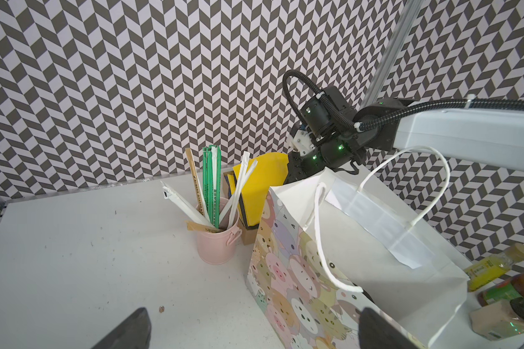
Lateral offset, tool tip to the white paper bag located at [421, 295]? right 22.2 centimetres
The white paper bag located at [421, 295]: still ahead of the fingertips after they advance 20 centimetres in the direction they face? Reply YES or NO. NO
